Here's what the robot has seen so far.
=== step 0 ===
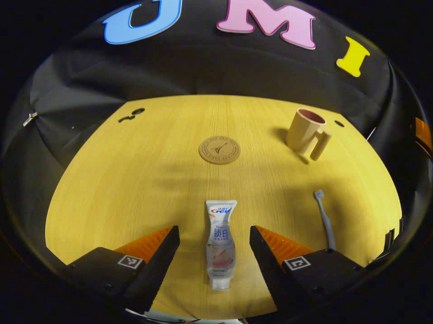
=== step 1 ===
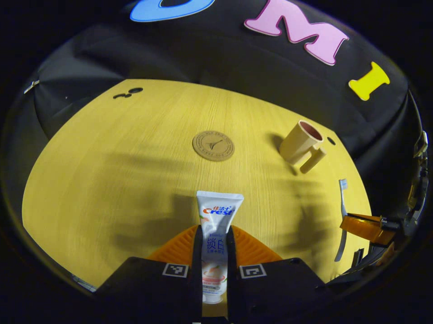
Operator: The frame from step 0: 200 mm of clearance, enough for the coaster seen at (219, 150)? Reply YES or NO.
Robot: YES
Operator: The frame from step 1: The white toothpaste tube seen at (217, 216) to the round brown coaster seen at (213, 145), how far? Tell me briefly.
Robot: Somewhere around 205 mm.
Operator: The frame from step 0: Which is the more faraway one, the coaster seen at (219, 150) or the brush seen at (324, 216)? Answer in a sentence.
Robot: The coaster lies farther out.
